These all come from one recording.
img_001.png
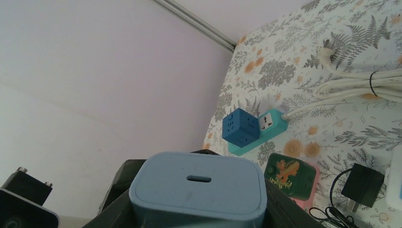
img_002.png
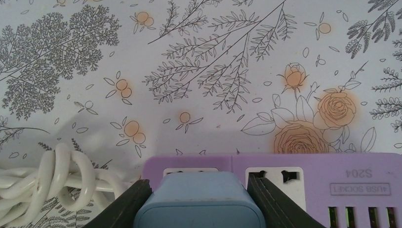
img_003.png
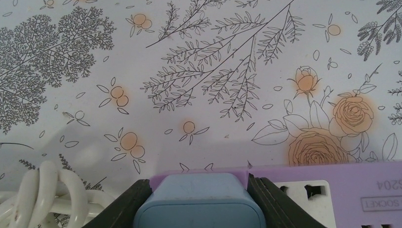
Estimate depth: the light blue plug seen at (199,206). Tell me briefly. Maybe 68mm.
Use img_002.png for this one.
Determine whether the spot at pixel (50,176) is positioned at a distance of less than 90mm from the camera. no
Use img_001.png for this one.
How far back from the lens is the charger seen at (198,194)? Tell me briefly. Close to 60mm.
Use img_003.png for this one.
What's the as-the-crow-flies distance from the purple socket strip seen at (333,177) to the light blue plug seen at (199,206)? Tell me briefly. I get 82mm.
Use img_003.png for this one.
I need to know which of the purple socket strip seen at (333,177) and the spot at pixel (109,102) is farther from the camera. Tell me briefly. The spot at pixel (109,102) is further away.
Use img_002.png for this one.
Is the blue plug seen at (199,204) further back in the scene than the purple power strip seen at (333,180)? no
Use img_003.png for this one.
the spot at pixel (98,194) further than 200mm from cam no
